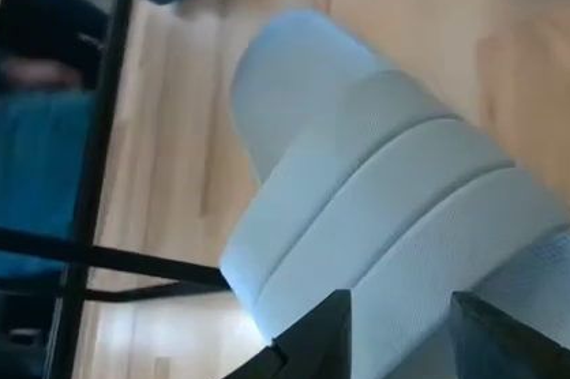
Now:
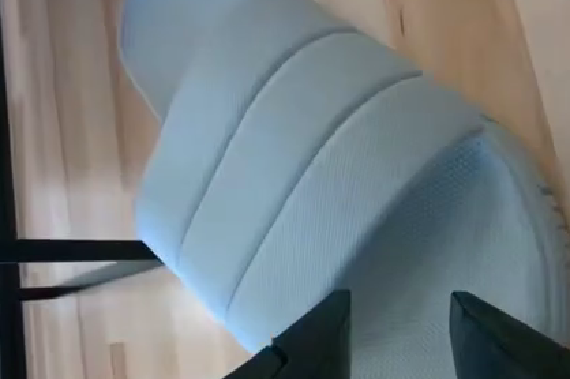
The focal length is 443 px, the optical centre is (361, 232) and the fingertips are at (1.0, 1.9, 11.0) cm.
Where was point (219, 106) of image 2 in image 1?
[321, 174]
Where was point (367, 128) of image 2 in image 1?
[461, 210]
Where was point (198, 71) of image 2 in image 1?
[304, 140]
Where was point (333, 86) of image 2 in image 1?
[434, 167]
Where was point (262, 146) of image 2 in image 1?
[356, 216]
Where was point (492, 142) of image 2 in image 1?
out of view
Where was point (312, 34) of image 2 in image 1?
[419, 118]
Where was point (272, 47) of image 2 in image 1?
[377, 125]
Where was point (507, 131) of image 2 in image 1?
out of view
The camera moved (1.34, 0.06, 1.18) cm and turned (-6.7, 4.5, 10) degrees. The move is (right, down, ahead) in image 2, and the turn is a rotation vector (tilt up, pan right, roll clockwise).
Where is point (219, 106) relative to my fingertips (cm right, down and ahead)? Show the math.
Same point in image 1: (321, 174)
Lens distortion: small
Corrected for the turn = (321, 174) rotated by (6.7, -4.5, -10) degrees = (270, 131)
Disparity in x = 270 − 219 = 51 px
Pixels from centre = 270 − 361 = -91 px
Depth = (focal length × move right − pixels from centre × move ahead) / disparity = (443 × 1.34 − (-91) × 1.18) / 51 = (593.62 − (-107.38)) / 51 = 701 / 51 = 13.7 cm
Right of the camera = (x − centre x) × depth / focal length = (219 − 361) × 13.7 / 443 = -4.4 cm
Down from the camera = (y − centre y) × depth / focal length = (106 − 232) × 13.7 / 443 = -3.9 cm
From the fingertips = (right, down, depth) − fingertips = (-4.4, -3.9, 13.7) − (1.0, 1.9, 11.0) = (-5.4, -5.8, 2.7) cm
Between the fingers? no
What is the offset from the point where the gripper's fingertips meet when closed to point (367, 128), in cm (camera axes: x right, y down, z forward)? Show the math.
Same point in image 1: (461, 210)
Lens distortion: small
Corrected for the turn = (461, 210) rotated by (6.7, -4.5, -10) degrees = (417, 144)
Disparity in x = 417 − 367 = 50 px
Pixels from centre = 417 − 361 = 56 px
Depth = (focal length × move right − pixels from centre × move ahead) / disparity = (443 × 1.34 − 56 × 1.18) / 50 = (593.62 − 66.08) / 50 = 527.54 / 50 = 10.6 cm
Right of the camera = (x − centre x) × depth / focal length = (367 − 361) × 10.6 / 443 = 0.1 cm
Down from the camera = (y − centre y) × depth / focal length = (128 − 232) × 10.6 / 443 = -2.5 cm
From the fingertips = (right, down, depth) − fingertips = (0.1, -2.5, 10.6) − (1.0, 1.9, 11.0) = (-0.9, -4.4, -0.4) cm
Between the fingers? no
